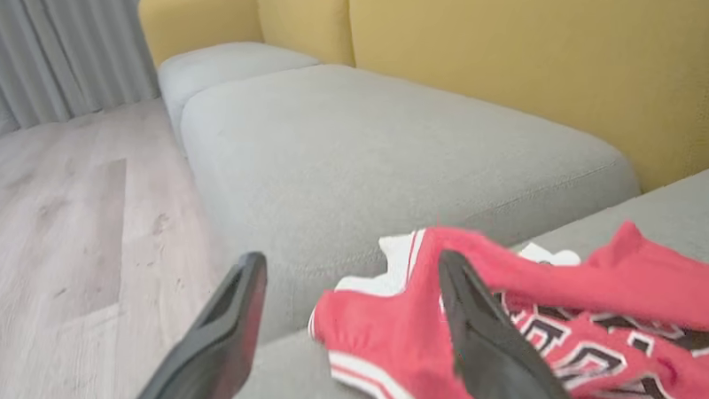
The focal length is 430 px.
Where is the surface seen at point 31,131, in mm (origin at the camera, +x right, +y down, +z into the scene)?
(-2044, -432, 2730)

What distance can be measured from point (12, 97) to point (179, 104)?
210.3cm

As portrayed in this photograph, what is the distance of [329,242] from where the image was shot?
479 millimetres

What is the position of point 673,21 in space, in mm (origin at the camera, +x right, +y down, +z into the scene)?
(417, -233, 573)

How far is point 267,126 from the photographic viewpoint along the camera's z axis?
84.0 centimetres

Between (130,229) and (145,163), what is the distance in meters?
0.634

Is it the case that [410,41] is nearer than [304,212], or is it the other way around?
[304,212]

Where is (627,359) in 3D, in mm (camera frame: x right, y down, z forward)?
(144, 84, 219)

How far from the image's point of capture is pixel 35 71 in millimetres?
2786

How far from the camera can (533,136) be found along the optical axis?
2.123ft

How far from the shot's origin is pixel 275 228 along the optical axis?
52.3 cm

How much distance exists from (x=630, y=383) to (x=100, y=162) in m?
2.188

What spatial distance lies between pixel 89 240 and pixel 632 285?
142.4 cm

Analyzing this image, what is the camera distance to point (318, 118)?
822 millimetres

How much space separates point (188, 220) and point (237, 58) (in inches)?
31.09

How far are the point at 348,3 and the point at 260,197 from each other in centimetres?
107.7

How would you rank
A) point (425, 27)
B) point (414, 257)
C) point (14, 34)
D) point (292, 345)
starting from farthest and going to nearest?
point (14, 34), point (425, 27), point (414, 257), point (292, 345)

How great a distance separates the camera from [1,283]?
44.75 inches

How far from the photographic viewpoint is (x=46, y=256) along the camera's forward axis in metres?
1.241

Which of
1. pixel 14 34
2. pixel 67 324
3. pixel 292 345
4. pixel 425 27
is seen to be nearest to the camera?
pixel 292 345

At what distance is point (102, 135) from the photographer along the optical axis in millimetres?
2390

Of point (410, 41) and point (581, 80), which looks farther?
point (410, 41)

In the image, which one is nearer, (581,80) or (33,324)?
(581,80)
